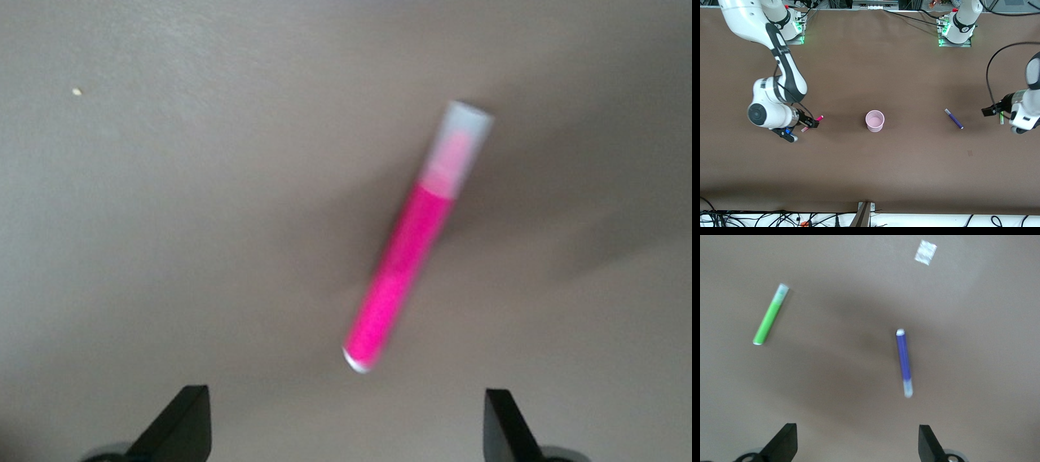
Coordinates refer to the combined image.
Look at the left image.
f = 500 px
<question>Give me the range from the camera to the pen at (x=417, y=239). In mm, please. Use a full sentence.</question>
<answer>In camera coordinates, the pen at (x=417, y=239) has a depth of 213 millimeters.</answer>
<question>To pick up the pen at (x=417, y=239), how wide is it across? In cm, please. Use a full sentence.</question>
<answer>The real-world width of the pen at (x=417, y=239) is close to 1.7 centimeters.</answer>
